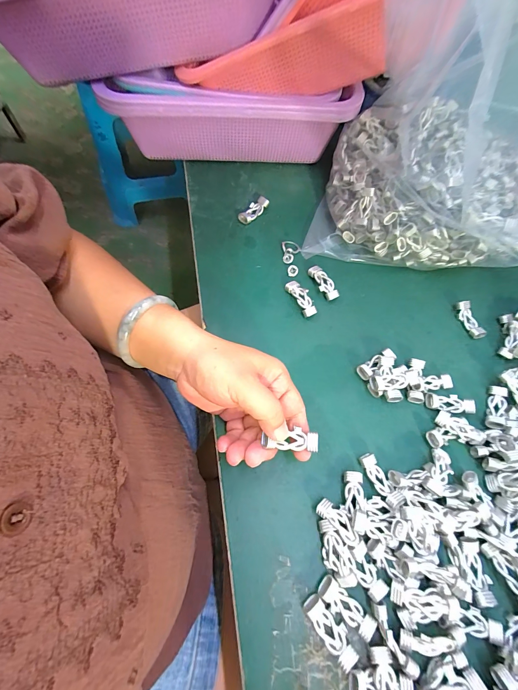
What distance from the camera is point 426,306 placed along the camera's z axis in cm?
34.5

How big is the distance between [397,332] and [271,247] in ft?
0.577

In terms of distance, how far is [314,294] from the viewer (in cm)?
33.2

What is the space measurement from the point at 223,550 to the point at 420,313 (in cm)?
37.3

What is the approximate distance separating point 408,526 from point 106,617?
8.38 inches

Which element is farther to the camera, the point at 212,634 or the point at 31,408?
the point at 212,634

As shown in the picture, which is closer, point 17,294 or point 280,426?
point 17,294

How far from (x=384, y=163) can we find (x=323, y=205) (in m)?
0.086

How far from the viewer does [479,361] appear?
1.042 feet

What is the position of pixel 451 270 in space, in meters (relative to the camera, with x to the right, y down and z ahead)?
(0.240, -0.093, 0.367)

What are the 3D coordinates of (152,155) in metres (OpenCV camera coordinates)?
(-0.139, -0.247, 0.383)

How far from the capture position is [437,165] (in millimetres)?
300

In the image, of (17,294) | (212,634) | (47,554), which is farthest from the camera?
(212,634)

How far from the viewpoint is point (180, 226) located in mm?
1296

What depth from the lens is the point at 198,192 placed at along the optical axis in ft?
1.252

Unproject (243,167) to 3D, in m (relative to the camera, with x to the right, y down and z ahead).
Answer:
(-0.021, -0.249, 0.413)

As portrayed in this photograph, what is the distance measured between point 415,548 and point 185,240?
1283mm

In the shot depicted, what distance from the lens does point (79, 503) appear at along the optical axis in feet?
0.495

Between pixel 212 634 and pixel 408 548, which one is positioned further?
pixel 212 634

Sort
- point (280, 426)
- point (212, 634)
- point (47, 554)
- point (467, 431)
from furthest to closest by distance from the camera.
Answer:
point (212, 634), point (467, 431), point (280, 426), point (47, 554)

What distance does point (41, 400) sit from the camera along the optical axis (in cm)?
14.6

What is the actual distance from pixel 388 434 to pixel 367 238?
0.731ft

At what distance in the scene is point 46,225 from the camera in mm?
223
